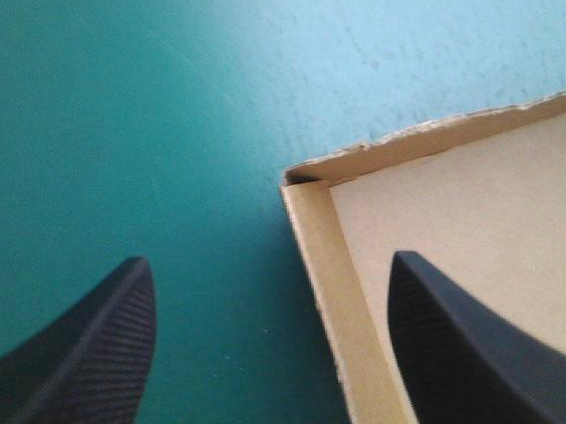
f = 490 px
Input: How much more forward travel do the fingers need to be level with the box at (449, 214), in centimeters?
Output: 15.1
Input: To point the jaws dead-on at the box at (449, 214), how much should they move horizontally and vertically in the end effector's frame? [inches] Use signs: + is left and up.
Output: -4.1, -2.2
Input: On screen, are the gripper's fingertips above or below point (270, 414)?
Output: above
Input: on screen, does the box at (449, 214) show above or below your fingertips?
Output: above
